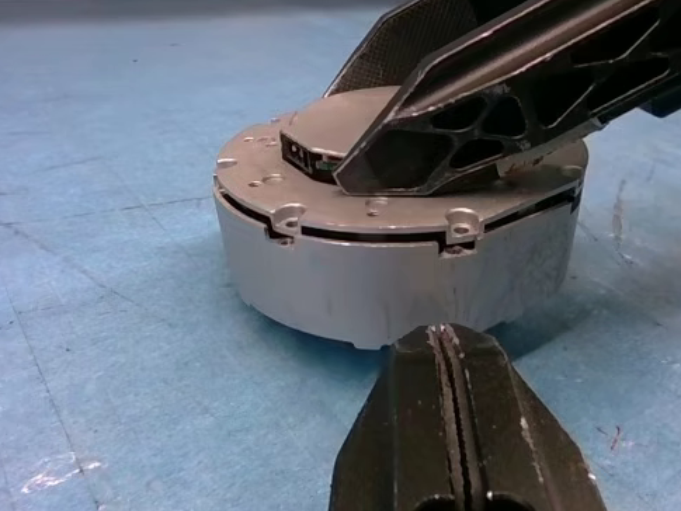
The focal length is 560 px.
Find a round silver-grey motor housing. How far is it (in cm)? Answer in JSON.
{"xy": [361, 271], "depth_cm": 11.1}
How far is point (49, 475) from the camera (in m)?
0.108
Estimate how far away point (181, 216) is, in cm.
18.8
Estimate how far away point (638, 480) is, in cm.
11.8
